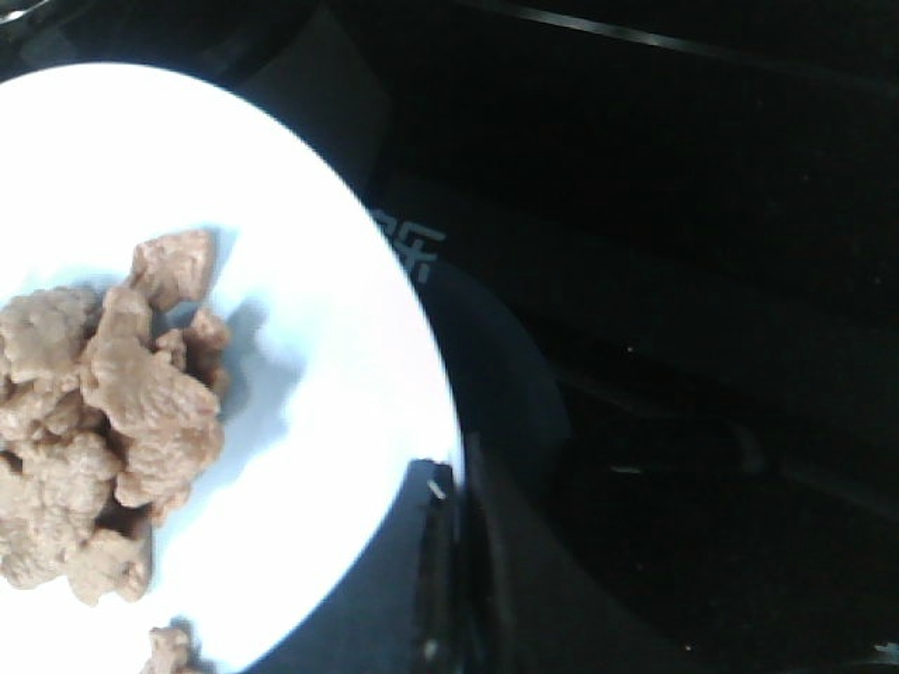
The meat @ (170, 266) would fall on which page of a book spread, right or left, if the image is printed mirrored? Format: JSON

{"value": "right"}

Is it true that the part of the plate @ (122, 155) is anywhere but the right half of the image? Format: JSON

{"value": "yes"}

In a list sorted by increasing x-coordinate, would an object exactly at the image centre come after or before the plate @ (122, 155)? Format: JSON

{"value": "after"}

